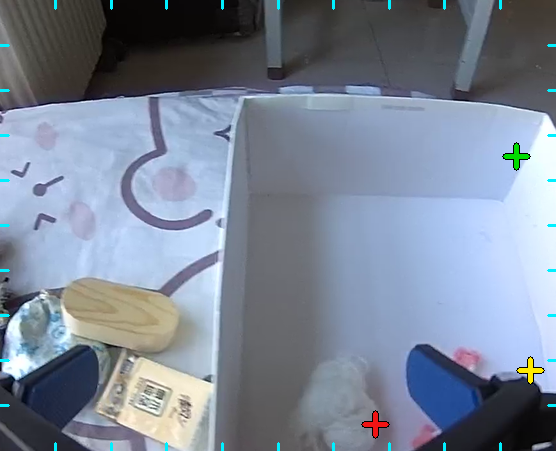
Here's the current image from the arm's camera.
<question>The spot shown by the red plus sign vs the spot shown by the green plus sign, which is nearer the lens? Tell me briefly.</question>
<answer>The nearer one is the spot shown by the red plus sign.</answer>
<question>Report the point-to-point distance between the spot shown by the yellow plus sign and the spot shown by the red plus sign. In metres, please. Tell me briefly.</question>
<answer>Around 0.153 m.</answer>
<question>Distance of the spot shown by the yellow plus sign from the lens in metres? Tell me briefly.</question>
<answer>I'd estimate 0.339 m.</answer>
